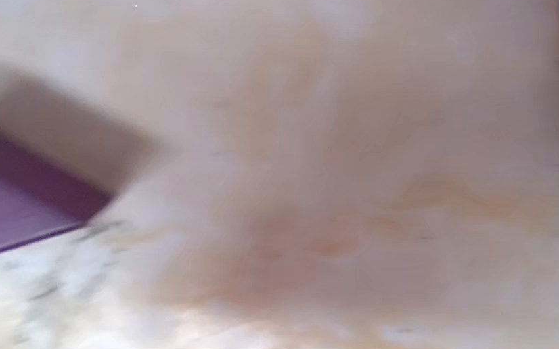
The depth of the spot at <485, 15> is 13.9cm.
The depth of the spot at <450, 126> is 14.1cm.
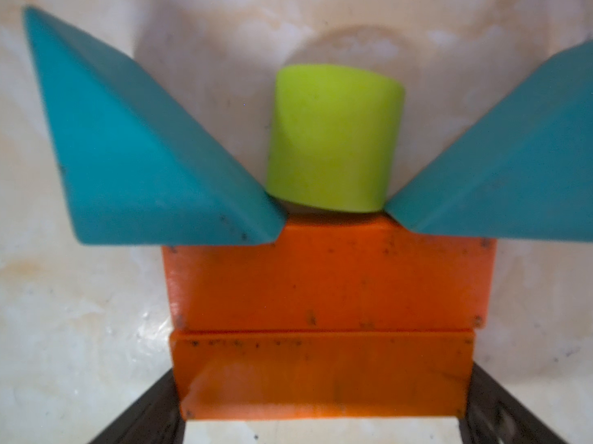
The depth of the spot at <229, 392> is 8.2cm.
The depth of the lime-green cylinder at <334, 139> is 6.4cm.
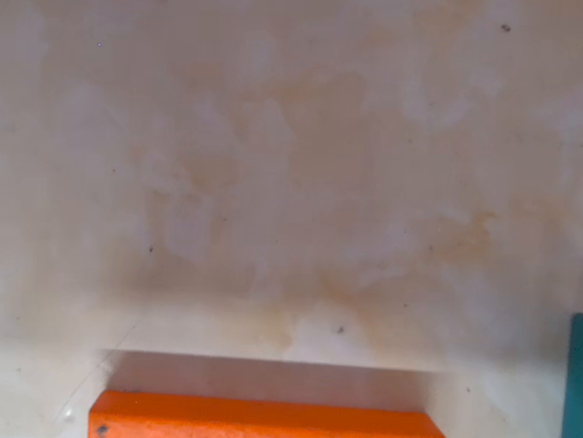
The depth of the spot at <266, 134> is 13.0cm.
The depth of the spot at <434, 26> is 13.5cm.
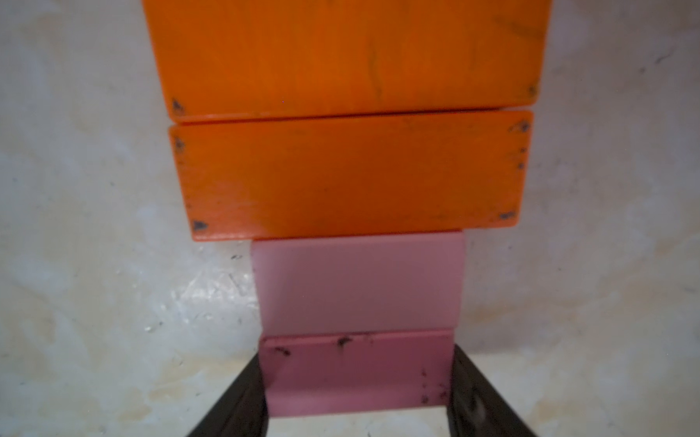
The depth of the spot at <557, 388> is 11.0cm.
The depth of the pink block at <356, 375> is 8.3cm.
